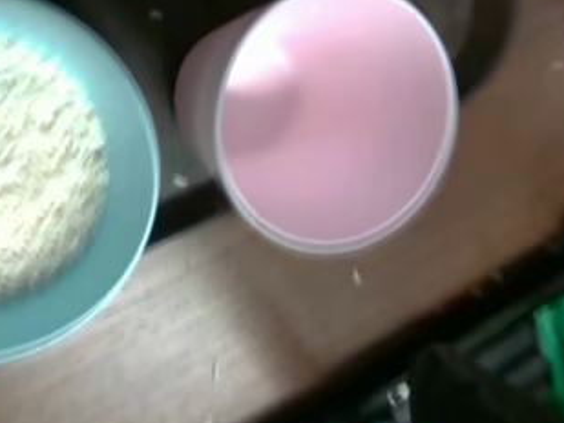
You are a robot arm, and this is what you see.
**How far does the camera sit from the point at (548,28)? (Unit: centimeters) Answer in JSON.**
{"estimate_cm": 29.8}

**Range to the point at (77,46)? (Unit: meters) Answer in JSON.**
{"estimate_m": 0.197}

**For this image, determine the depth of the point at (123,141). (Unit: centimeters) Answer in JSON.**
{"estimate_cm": 21.5}

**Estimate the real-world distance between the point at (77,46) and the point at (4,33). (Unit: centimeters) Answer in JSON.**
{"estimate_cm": 2.5}

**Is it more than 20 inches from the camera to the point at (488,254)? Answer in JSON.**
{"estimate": false}

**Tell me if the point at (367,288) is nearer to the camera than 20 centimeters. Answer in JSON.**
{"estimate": false}

